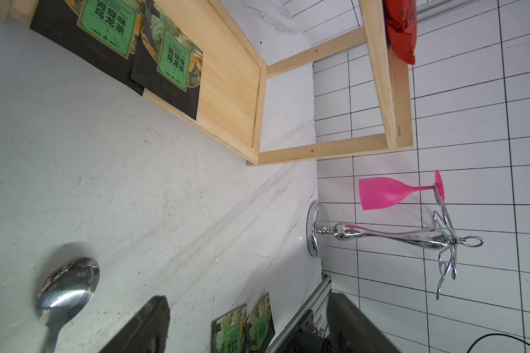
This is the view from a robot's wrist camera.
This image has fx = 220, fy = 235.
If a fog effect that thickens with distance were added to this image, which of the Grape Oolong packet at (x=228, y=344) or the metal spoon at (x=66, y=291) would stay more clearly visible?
the metal spoon

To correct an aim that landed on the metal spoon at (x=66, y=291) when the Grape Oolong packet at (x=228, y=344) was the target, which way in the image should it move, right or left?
right

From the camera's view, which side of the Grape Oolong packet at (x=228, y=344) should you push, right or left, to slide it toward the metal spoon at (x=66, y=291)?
right

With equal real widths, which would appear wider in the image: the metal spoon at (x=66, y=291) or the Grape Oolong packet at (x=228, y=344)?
the metal spoon

